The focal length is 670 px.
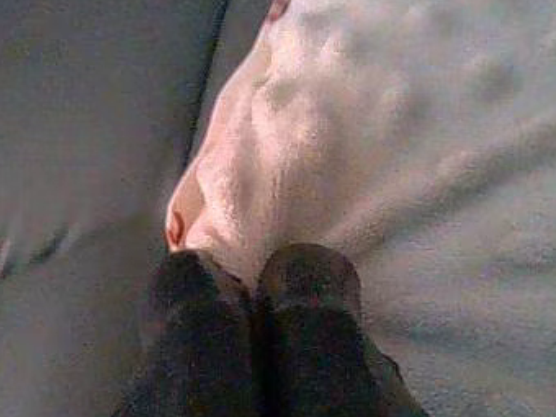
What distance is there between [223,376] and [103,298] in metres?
0.214

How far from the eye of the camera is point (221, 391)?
63mm

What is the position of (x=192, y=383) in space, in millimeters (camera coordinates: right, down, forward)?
(-8, 17, 63)

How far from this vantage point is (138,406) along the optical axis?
0.063m

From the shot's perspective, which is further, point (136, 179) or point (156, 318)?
point (136, 179)

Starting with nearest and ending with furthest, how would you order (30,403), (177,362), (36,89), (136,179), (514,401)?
(177,362)
(514,401)
(30,403)
(136,179)
(36,89)

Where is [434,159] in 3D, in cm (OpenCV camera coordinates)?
(2.7, -0.8, 11.9)

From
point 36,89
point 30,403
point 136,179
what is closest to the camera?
point 30,403

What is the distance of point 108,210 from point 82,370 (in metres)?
0.084

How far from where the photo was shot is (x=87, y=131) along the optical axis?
0.335m

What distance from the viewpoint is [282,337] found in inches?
2.91

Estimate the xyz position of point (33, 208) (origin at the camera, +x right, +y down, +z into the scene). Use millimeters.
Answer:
(-118, 0, 311)

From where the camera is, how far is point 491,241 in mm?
110

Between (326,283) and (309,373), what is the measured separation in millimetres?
20

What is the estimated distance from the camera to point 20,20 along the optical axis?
16.30 inches

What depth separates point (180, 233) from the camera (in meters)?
0.106

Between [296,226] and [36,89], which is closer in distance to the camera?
[296,226]

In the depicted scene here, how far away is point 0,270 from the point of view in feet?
0.965

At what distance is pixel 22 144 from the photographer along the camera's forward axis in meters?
0.341

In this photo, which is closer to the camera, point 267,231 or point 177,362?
point 177,362

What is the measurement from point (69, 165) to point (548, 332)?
26.7cm

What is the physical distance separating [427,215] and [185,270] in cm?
4.7

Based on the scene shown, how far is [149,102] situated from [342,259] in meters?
0.264
